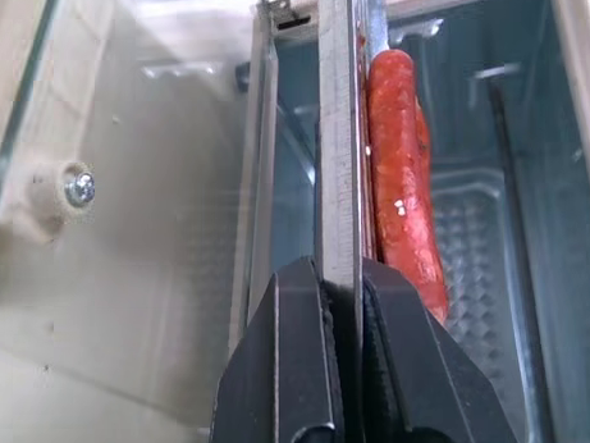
The spot at (161,328) lies at roughly two hundred thirty-three millimetres from the camera.
The spot at (371,154) lies at roughly one hundred twelve millimetres from the camera.
The spot at (341,105) lies at roughly ninety-six millimetres from the camera.
The spot at (426,238) lies at roughly one hundred five millimetres from the camera.
The spot at (371,250) lies at roughly ninety-seven millimetres from the camera.
The spot at (396,204) lies at roughly one hundred six millimetres from the camera.
